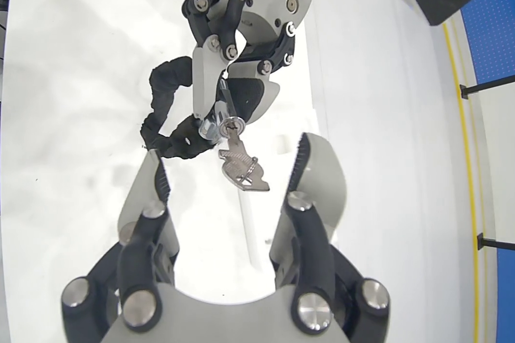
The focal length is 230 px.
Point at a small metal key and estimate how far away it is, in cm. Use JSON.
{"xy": [243, 170], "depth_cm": 13.7}
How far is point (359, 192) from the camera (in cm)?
146.5
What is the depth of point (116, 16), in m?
0.411
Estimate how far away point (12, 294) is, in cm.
31.6
